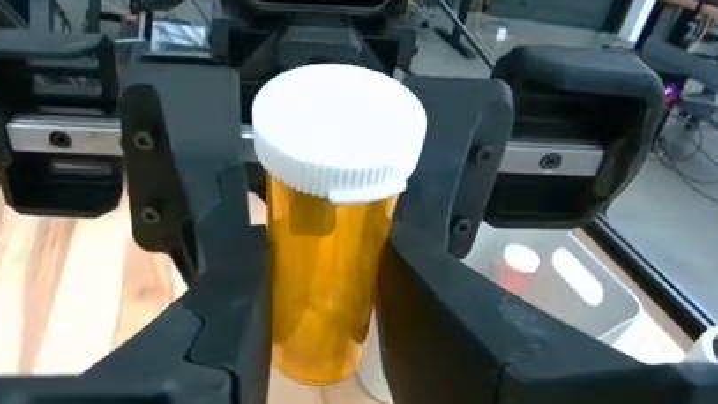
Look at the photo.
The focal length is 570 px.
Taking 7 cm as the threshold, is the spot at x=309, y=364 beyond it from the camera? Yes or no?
yes
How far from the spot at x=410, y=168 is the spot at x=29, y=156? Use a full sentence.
Taking depth into account, the spot at x=29, y=156 and the spot at x=410, y=168 are 13 cm apart.
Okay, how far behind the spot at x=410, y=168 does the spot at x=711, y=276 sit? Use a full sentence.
The spot at x=711, y=276 is more remote from the camera than the spot at x=410, y=168 by 241 cm.
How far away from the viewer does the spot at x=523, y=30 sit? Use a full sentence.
Along the camera's viewing axis, the spot at x=523, y=30 is 506 cm out.
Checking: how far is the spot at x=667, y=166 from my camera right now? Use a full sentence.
The spot at x=667, y=166 is at a depth of 343 cm.
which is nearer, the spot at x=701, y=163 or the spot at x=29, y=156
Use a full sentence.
Measured from the camera, the closer of the spot at x=701, y=163 and the spot at x=29, y=156 is the spot at x=29, y=156.
